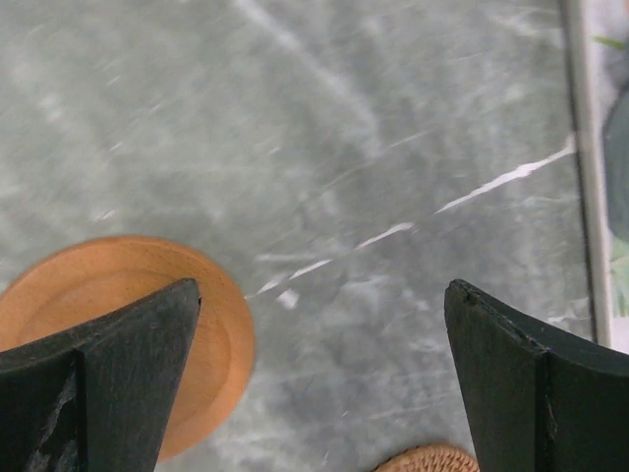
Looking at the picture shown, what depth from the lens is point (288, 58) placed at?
15.4 centimetres

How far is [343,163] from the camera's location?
0.170m

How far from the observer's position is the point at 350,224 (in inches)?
6.98

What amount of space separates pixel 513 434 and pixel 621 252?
19.3cm

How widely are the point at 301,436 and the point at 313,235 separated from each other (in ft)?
0.311

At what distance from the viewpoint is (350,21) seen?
0.515 feet

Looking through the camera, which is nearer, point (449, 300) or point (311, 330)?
point (449, 300)

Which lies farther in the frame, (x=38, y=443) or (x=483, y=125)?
(x=483, y=125)

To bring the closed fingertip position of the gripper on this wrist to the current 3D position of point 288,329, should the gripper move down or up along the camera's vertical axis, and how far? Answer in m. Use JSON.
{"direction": "down", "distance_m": 0.021}

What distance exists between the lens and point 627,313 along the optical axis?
0.243 meters

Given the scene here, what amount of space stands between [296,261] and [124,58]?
0.092m

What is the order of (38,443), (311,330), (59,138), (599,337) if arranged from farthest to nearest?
1. (599,337)
2. (311,330)
3. (59,138)
4. (38,443)

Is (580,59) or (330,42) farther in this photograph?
(580,59)

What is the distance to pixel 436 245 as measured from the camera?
0.638ft

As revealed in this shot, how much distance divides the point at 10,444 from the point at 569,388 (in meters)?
0.089

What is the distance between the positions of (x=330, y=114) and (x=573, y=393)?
12.6 centimetres

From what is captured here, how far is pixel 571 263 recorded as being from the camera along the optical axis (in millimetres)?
226

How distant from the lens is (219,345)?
0.168 m

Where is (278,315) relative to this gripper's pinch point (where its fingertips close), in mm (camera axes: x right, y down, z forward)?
(-17, 15, 28)

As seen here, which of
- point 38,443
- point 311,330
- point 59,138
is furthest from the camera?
point 311,330

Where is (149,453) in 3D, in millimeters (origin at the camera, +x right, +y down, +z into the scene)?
(-44, 58, 115)

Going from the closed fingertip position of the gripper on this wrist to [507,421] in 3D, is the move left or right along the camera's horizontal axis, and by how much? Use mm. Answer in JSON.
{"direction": "right", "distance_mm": 41}

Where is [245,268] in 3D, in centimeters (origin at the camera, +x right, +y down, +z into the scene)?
(-2.7, 1.3, 16.8)

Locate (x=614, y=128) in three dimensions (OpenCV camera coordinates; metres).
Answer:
(0.143, -0.051, 0.194)

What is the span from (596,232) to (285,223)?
0.552 ft

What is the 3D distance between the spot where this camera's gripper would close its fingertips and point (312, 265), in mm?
28

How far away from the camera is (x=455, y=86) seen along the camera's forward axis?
0.582ft
